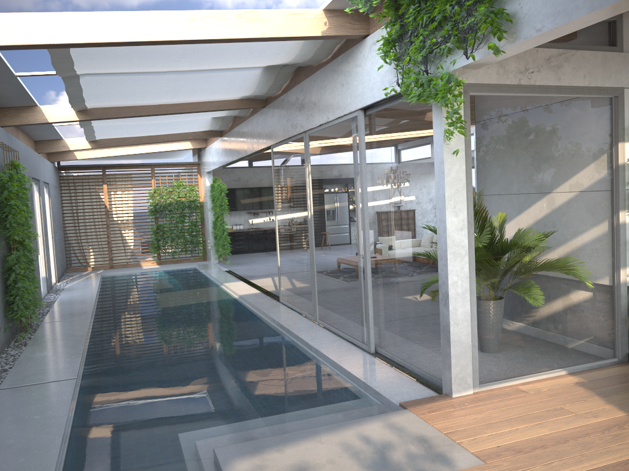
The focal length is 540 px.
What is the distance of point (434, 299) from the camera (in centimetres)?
498

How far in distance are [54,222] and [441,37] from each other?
1242cm

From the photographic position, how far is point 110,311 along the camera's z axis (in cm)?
988

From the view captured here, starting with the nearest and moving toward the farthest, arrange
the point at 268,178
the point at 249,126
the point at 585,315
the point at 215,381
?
the point at 585,315, the point at 215,381, the point at 249,126, the point at 268,178

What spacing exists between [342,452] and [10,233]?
5546 millimetres

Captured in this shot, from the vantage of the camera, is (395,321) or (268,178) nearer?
(395,321)

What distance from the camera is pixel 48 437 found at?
4282mm

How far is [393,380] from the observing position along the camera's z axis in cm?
523

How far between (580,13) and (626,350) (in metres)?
3.60

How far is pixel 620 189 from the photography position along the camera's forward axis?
521 centimetres

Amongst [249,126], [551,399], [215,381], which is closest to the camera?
[551,399]

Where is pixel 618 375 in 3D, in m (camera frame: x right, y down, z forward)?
(2.77, 1.28, 4.96)

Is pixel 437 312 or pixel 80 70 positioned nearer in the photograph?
pixel 437 312

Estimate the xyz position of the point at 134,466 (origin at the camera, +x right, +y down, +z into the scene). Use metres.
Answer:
(-1.29, 1.65, 3.89)

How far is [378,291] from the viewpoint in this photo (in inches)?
238

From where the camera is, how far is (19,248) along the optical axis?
24.9ft

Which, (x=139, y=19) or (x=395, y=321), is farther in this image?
(x=395, y=321)

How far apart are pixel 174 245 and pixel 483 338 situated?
13252 mm

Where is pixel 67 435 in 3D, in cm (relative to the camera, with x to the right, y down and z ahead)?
(-204, 165, 449)

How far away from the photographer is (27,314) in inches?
293

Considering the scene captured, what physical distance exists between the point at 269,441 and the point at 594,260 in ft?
11.4

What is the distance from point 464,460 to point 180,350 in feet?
14.2

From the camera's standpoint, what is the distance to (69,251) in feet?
56.5
